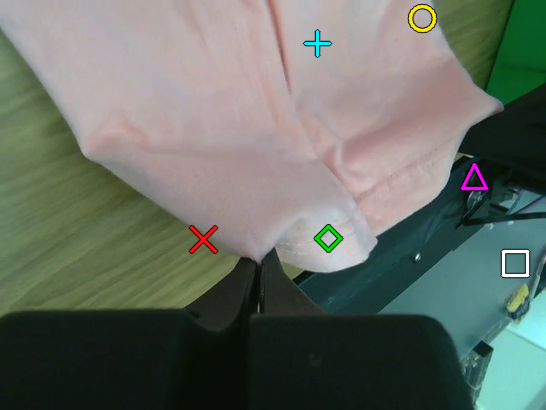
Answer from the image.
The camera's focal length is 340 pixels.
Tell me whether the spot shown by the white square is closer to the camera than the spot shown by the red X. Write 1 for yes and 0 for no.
0
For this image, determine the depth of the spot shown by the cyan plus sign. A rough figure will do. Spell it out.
nineteen centimetres
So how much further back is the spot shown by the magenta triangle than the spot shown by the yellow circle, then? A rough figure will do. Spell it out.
fifteen centimetres
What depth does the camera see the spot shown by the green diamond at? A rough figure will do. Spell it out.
seventeen centimetres
